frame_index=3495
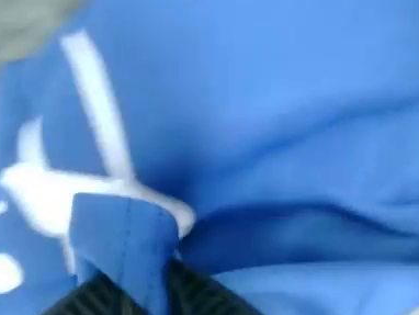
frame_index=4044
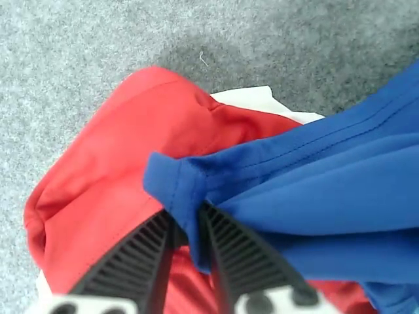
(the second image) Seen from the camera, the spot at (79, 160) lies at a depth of 16 cm.
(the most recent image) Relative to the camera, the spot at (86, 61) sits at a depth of 23 cm.
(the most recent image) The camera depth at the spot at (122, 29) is 22 cm.
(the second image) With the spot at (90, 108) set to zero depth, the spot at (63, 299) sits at -16 cm.
